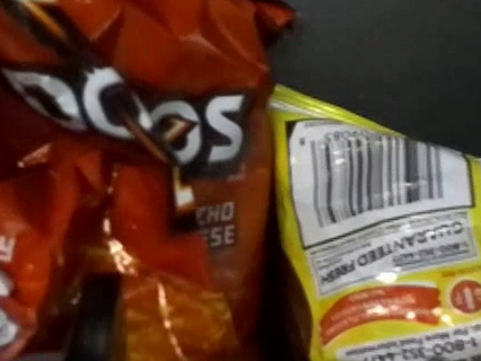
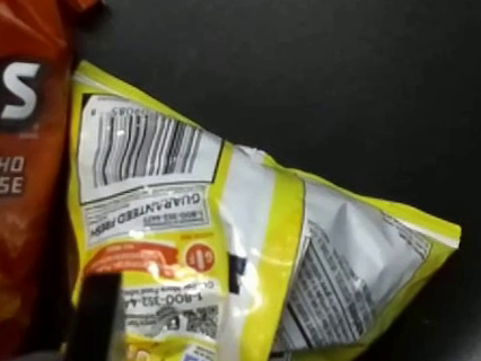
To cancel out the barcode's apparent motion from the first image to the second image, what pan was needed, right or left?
left
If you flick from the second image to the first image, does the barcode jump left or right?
right
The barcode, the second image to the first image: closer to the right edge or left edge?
right edge
